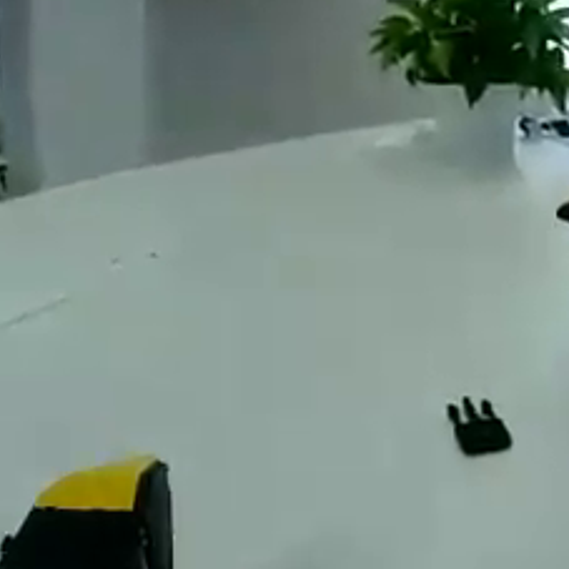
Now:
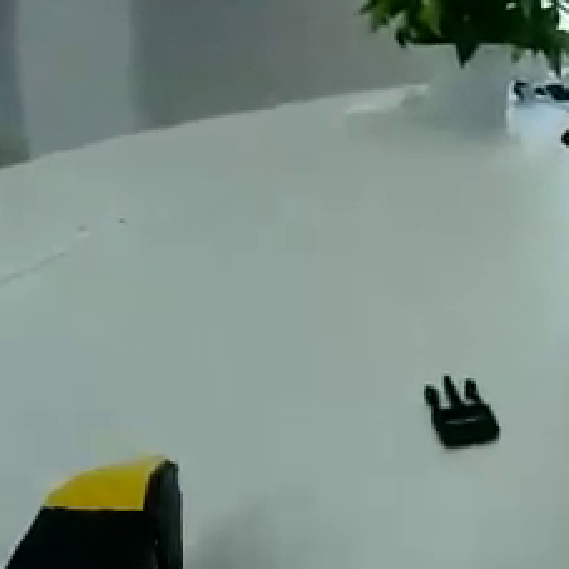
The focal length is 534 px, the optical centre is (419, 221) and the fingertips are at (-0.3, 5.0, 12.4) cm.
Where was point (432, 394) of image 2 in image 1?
[453, 411]
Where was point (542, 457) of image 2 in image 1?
[552, 466]
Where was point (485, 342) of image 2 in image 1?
[494, 364]
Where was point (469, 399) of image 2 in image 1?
[485, 415]
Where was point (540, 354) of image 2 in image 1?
[545, 377]
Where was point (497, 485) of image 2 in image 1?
[510, 492]
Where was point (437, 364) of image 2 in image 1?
[454, 387]
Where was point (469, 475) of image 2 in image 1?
[485, 483]
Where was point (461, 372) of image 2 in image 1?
[478, 393]
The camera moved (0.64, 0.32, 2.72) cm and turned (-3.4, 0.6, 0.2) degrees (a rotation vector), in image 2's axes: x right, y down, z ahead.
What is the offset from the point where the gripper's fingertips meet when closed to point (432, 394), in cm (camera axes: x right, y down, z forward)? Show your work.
Same point in image 1: (453, 411)
Lens distortion: too large to triangulate
Estimated depth ≈ 17.8 cm
Right of the camera ≈ 0.4 cm
Down from the camera ≈ 6.0 cm
From the fingertips = (right, down, depth) - fingertips = (0.4, 6.0, 17.8) - (-0.3, 5.0, 12.4) = (0.7, 1.0, 5.4) cm
Between the fingers? no
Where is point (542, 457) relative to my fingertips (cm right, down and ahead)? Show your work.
Same point in image 1: (552, 466)
Lens distortion: too large to triangulate
Estimated depth ≈ 14.9 cm
Right of the camera ≈ 3.8 cm
Down from the camera ≈ 7.2 cm
From the fingertips = (right, down, depth) - fingertips = (3.8, 7.2, 14.9) - (-0.3, 5.0, 12.4) = (4.1, 2.2, 2.5) cm
Between the fingers? no
